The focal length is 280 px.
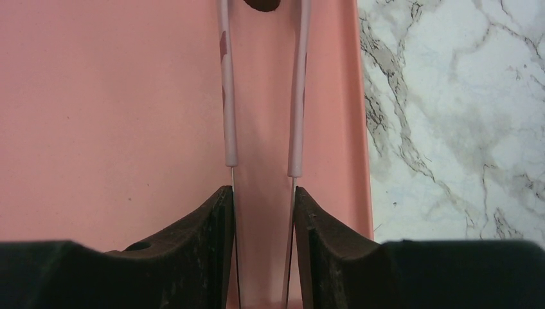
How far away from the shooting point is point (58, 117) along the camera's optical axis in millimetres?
151

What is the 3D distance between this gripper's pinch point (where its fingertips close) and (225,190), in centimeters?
2.4

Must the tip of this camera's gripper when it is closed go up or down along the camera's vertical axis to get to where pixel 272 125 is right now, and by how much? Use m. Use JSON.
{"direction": "up", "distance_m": 0.037}

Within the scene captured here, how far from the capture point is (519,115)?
0.642 feet

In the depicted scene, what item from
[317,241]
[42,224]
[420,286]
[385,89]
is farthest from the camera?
[385,89]

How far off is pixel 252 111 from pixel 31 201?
129mm

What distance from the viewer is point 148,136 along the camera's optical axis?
0.515ft

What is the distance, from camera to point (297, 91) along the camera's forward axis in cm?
16.6

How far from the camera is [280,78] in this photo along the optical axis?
16.8cm

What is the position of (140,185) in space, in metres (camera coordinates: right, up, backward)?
(-0.075, -0.016, -0.155)

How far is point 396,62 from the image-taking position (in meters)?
0.184

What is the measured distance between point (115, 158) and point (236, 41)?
0.317 feet

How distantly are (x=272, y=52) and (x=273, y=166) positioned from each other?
69 millimetres

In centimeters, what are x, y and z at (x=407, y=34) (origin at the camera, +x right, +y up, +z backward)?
(9.0, 8.2, -18.6)

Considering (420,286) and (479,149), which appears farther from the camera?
(479,149)

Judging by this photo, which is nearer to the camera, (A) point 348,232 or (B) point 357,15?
(A) point 348,232

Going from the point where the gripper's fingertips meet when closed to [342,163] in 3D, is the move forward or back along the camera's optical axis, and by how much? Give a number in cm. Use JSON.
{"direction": "forward", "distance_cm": 2.2}

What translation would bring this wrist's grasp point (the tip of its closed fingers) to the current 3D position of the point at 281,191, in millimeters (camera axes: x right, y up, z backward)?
(10, -2, -15)

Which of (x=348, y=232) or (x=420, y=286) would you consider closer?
(x=420, y=286)

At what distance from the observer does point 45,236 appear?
14.8cm

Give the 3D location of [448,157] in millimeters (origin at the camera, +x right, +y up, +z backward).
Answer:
(117, -1, -186)

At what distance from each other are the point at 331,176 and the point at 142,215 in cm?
11.1

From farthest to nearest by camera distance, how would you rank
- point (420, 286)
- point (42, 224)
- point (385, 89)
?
1. point (385, 89)
2. point (42, 224)
3. point (420, 286)

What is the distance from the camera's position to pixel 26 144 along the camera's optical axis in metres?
0.148

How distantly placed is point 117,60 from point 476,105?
9.15 inches

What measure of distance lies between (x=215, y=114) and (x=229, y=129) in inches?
0.54

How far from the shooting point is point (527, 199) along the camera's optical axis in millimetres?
193
